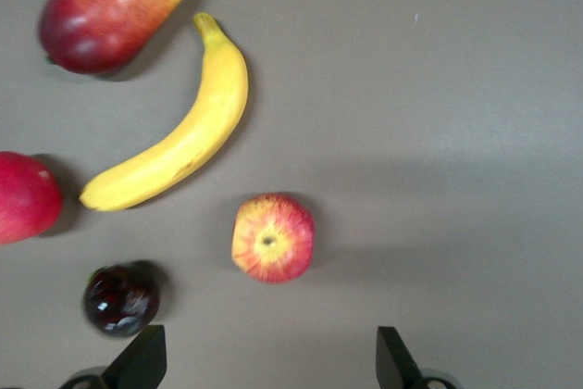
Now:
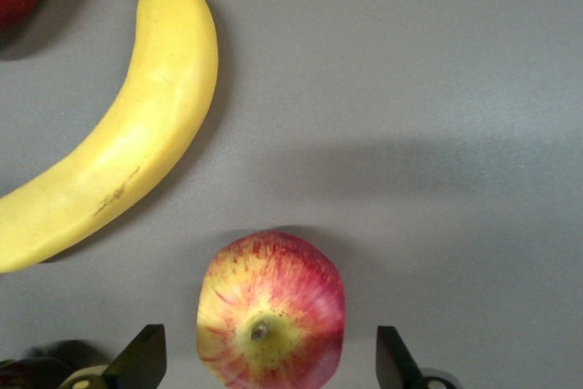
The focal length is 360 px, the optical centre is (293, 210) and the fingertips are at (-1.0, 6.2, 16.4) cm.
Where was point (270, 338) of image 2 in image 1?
[273, 245]
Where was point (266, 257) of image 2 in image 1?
[273, 201]
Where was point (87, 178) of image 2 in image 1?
[171, 155]
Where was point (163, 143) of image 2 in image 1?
[216, 137]
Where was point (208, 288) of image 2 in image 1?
[241, 216]
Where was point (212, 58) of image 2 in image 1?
[245, 90]
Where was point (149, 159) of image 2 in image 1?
[208, 146]
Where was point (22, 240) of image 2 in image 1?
[129, 189]
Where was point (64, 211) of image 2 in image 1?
[157, 174]
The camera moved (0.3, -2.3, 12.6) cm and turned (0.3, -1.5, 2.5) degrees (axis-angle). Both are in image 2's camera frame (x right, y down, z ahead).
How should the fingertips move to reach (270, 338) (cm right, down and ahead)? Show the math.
Same point in image 1: (273, 245)
Lens distortion: small
Without the rotation = (273, 245) rotated by (-0.3, 1.5, -2.5) degrees = (284, 247)
Parallax in y = 247 - 338 = -91 px
Pixels from centre = 247 - 210 = 37 px
Depth = (focal length × move down - pixels from centre × move ahead) / parallax = (360 × (-2.3) - 37 × 12.6) / (-91) = (-828 - 466.2) / (-91) = -1294.2 / (-91) = 14.2 cm
Right of the camera = (x - centre x) × depth / focal length = (270 - 293) × 14.2 / 360 = -0.9 cm
Down from the camera = (y - centre y) × depth / focal length = (338 - 210) × 14.2 / 360 = 5.0 cm
From the fingertips = (right, down, depth) - fingertips = (-0.9, 5.0, 14.2) - (-1.0, 6.2, 16.4) = (0.1, -1.2, -2.2) cm
Between the fingers? maybe
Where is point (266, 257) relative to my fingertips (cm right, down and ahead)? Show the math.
Same point in image 1: (273, 201)
Lens distortion: small
Without the rotation = (273, 201) rotated by (-0.3, 1.5, -2.5) degrees = (282, 204)
Parallax in y = 204 - 257 = -53 px
Pixels from centre = 204 - 210 = -6 px
Depth = (focal length × move down - pixels from centre × move ahead) / parallax = (360 × (-2.3) - (-6) × 12.6) / (-53) = (-828 - (-75.6)) / (-53) = -752.4 / (-53) = 14.2 cm
Right of the camera = (x - centre x) × depth / focal length = (266 - 293) × 14.2 / 360 = -1.1 cm
Down from the camera = (y - centre y) × depth / focal length = (257 - 210) × 14.2 / 360 = 1.9 cm
From the fingertips = (right, down, depth) - fingertips = (-1.1, 1.9, 14.2) - (-1.0, 6.2, 16.4) = (-0.1, -4.3, -2.2) cm
Between the fingers? no
